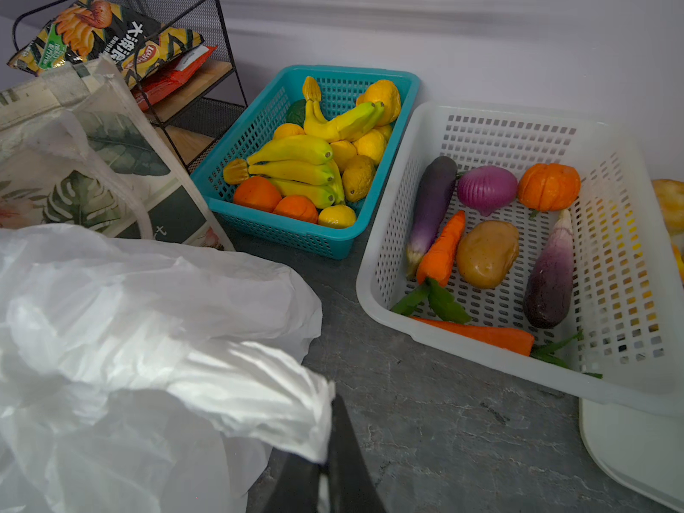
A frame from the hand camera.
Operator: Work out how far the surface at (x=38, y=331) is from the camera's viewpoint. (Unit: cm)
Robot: Maybe 7.7 cm.
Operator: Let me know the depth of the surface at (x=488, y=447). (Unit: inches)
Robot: It's 12.0 in away.
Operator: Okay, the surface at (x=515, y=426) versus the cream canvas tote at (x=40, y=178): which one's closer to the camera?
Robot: The cream canvas tote at (x=40, y=178) is in front.
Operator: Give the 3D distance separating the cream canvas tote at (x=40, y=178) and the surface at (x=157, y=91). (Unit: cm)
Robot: It comes to 22.0 cm.
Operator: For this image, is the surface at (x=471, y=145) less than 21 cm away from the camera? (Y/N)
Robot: N
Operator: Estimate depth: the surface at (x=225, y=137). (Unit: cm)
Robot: It's roughly 43.2 cm from the lens.
